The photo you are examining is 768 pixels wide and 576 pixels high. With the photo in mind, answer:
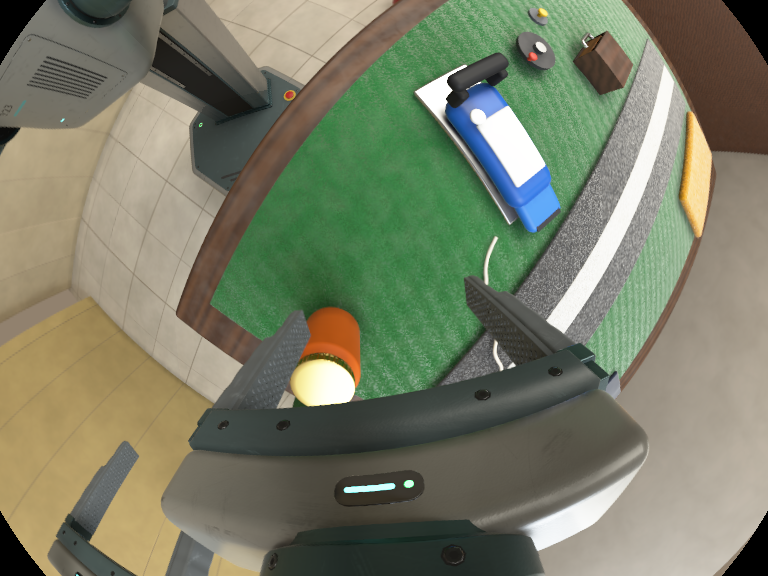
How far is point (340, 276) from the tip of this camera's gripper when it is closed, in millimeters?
299

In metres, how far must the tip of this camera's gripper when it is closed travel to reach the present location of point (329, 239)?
0.30

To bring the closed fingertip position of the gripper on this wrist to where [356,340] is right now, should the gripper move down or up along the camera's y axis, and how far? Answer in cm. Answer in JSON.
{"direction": "down", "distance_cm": 7.3}

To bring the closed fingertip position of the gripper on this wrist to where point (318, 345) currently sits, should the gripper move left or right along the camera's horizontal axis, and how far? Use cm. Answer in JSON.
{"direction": "left", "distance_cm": 9.3}

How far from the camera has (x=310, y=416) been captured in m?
0.07

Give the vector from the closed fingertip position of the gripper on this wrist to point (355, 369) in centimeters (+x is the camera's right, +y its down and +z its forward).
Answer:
(-4.3, 10.4, 17.2)

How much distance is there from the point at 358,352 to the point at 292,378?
117 millimetres

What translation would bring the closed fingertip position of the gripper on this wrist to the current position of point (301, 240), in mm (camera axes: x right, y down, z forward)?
(-151, -102, 259)

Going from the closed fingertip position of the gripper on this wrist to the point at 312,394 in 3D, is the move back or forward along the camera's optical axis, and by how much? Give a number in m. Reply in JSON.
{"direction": "forward", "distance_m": 0.148}

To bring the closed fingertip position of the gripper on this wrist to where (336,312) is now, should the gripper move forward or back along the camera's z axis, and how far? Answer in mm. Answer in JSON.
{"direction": "forward", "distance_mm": 274}

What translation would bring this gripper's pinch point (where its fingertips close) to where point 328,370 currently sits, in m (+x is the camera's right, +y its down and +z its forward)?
(-0.076, 0.096, 0.138)

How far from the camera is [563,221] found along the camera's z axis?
0.50 metres

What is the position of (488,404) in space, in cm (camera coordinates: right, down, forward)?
(2.8, 3.1, 6.2)

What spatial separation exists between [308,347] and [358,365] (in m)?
0.08

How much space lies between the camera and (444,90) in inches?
15.50

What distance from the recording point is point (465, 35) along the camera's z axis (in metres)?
0.36

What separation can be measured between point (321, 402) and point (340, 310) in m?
0.18

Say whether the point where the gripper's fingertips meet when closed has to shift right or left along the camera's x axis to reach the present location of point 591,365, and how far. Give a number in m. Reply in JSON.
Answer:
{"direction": "right", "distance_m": 0.075}

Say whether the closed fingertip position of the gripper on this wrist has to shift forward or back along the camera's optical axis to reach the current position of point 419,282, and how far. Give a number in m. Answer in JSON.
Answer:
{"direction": "forward", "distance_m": 0.303}

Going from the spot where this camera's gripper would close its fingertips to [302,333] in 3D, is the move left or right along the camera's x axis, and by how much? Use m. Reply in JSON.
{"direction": "left", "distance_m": 0.063}
